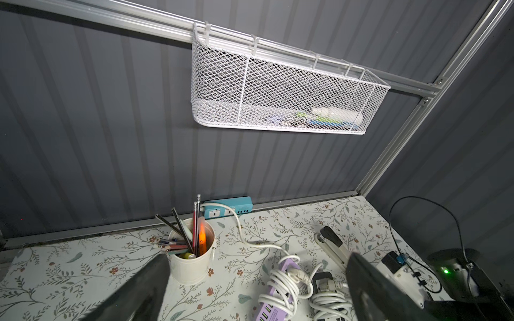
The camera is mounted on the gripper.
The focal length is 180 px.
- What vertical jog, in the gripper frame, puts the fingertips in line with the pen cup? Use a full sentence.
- Relative to where the jaws point in the wrist view, the pen cup is 0.27 m down.
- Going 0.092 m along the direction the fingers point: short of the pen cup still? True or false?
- True
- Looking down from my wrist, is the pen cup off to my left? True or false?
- True
